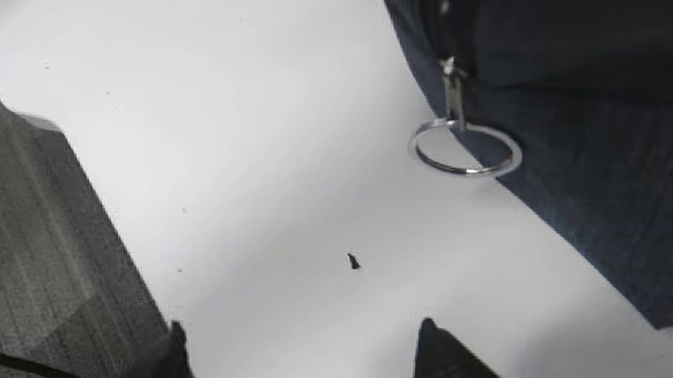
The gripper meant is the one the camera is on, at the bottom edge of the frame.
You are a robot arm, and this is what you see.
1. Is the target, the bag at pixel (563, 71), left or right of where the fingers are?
right
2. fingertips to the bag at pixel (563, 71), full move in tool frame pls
right: 4.8 cm; up: 5.9 cm; forward: 0.5 cm
